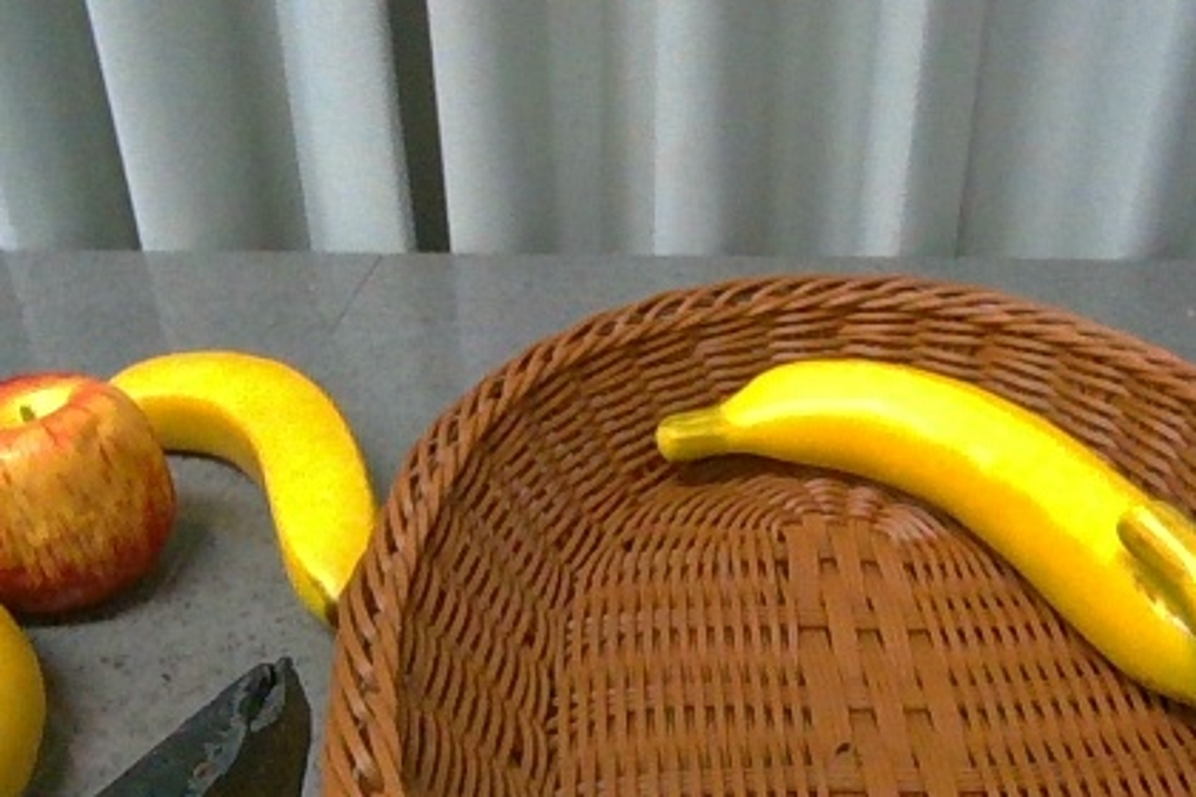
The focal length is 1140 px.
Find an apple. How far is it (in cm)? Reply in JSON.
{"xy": [41, 471], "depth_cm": 32.8}
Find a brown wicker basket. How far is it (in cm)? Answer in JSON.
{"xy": [730, 787], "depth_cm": 27.9}
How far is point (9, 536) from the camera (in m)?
0.327
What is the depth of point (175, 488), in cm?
41.3
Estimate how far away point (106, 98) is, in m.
0.627
